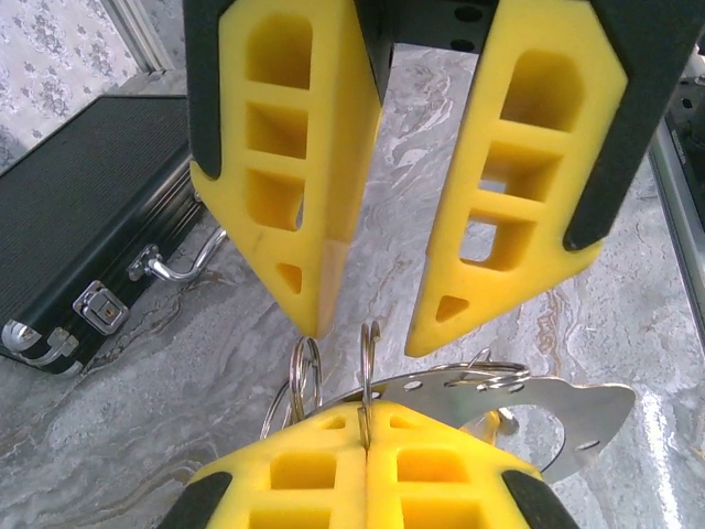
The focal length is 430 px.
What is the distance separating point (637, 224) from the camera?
1.037 ft

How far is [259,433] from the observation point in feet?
0.886

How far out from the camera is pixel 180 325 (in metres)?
0.339

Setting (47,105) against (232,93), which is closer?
(232,93)

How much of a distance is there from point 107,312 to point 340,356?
18.2 centimetres

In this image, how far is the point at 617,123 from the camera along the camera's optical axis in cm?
6.2

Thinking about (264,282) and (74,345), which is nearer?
(264,282)

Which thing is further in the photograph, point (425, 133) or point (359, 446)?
point (425, 133)

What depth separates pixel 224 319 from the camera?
1.099 ft

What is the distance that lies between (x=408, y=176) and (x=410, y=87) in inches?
6.39

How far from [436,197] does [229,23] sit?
32.3 cm

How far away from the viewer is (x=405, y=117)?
466mm

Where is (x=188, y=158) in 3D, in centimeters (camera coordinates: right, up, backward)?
(-15.2, 9.6, -38.6)

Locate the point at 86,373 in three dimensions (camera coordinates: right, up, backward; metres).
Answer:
(-0.207, -0.082, -0.326)

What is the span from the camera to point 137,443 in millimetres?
281

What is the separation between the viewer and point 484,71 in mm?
62

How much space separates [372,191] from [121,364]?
9.87 inches

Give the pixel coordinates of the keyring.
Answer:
(600, 406)
